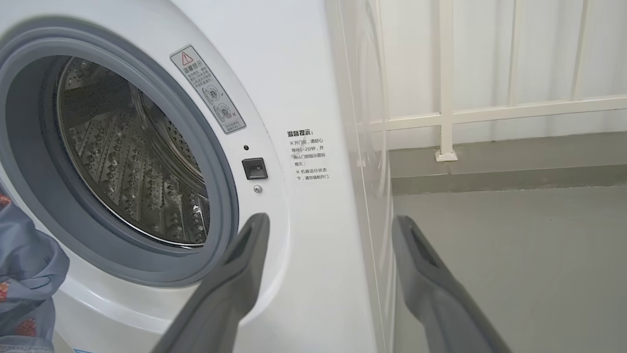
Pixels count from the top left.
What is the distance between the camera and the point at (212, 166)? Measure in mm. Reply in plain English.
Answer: Approximately 307 millimetres.
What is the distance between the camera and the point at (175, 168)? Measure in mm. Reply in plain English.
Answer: Approximately 714 millimetres.
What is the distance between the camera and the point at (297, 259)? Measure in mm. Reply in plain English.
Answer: Approximately 316 millimetres.
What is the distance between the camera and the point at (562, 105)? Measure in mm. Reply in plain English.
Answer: Approximately 892 millimetres.
